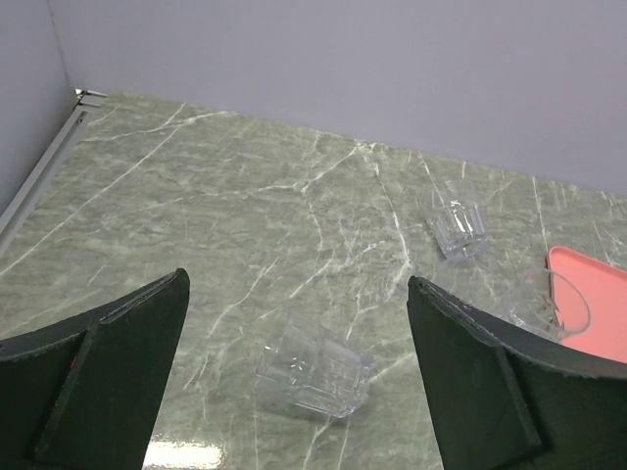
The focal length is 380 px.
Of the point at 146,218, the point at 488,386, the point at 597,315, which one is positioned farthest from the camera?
the point at 597,315

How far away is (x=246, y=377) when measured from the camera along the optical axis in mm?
381

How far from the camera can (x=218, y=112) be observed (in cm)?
63.3

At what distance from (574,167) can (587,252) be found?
0.193 meters

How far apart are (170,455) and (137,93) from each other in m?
0.535

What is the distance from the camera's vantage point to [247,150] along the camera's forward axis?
0.591 metres

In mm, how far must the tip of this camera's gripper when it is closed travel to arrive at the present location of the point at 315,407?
269

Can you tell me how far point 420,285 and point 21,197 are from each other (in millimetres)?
522

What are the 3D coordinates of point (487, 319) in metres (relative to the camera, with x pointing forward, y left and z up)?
(0.100, -0.046, -0.021)

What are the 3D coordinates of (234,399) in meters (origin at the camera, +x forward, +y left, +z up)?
(0.366, 0.074, -0.155)

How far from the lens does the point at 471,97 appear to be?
0.620 meters

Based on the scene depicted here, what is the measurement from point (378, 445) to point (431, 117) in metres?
0.512

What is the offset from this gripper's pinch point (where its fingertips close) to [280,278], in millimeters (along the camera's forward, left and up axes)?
(313, 32, -32)

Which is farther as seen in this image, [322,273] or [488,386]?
[322,273]

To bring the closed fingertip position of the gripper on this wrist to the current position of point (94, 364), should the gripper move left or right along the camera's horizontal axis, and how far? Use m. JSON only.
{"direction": "left", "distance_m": 0.044}

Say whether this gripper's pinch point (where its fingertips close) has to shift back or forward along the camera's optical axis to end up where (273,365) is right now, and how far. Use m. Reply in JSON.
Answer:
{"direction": "forward", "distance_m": 0.244}

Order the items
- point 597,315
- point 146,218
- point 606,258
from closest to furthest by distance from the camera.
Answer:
point 146,218
point 597,315
point 606,258

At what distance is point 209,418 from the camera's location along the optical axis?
1.150ft

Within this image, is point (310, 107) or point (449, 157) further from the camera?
point (449, 157)

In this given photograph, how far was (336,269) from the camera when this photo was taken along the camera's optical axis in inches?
19.29

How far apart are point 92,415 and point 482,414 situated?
88 millimetres

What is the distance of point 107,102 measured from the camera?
23.08 inches

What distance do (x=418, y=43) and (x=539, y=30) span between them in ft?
0.552

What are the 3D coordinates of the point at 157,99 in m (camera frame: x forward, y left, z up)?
(0.618, 0.251, 0.224)

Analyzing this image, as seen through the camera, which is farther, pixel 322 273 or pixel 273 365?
pixel 322 273

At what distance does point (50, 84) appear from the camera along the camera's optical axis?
0.543 m

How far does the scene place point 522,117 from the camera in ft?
2.126
